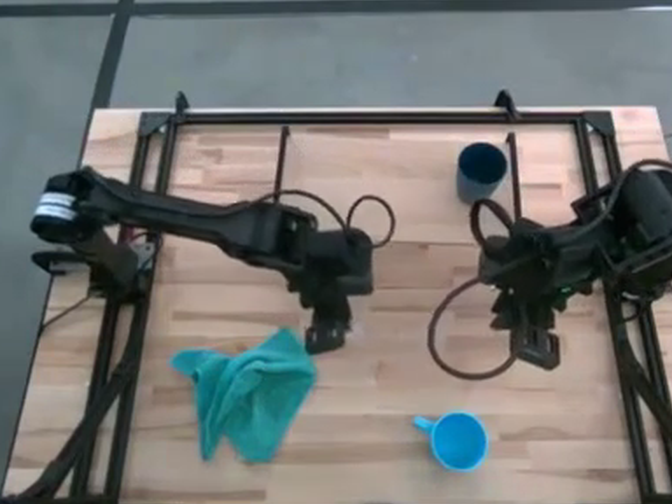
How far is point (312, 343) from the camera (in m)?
0.743
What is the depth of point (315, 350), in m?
0.746
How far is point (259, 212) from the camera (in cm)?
67.7
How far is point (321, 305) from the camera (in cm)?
78.5
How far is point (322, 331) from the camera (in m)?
0.749
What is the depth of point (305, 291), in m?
0.762
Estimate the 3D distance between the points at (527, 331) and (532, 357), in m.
0.026
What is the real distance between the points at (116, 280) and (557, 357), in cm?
67.3
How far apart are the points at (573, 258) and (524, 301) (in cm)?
13.1
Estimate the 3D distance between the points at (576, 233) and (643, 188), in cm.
7.1
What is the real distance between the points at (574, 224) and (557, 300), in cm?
10.8
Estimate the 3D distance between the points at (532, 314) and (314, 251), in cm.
27.0
